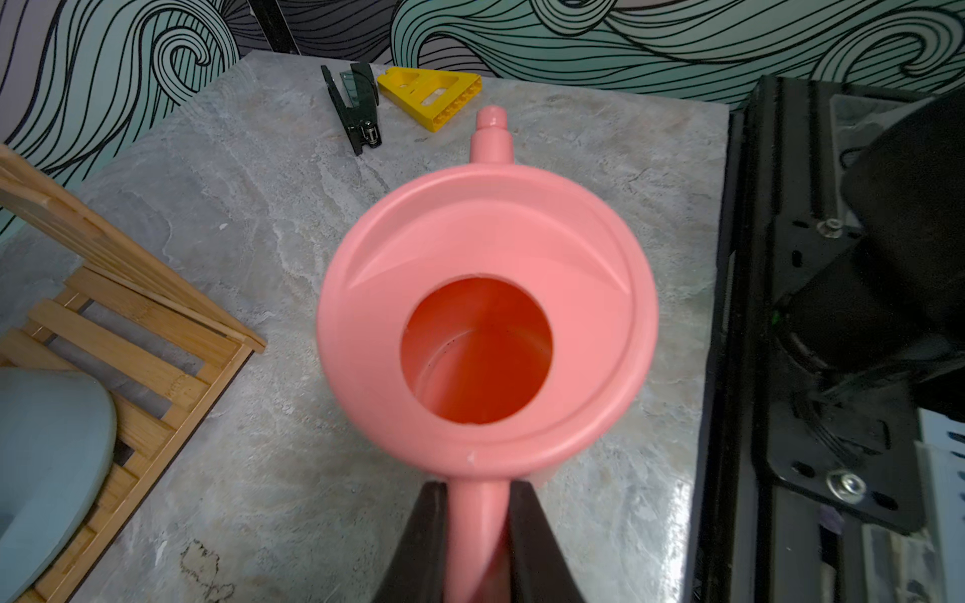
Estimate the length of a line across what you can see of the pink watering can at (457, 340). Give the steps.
True size ≈ 8.6 cm
Edge pixels: (345, 237), (578, 451)
Size in the image = √((578 - 345)² + (451 - 237)²) = 316 px
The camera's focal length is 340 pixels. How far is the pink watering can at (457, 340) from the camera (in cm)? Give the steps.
Depth = focal length × true size / size in the image = 340 × 8.6 / 316 = 9.3 cm
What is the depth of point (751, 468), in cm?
19.8
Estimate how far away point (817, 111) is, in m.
0.34
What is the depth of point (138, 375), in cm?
24.7
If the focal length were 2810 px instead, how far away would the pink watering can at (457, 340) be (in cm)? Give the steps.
Depth = focal length × true size / size in the image = 2810 × 8.6 / 316 = 76.5 cm
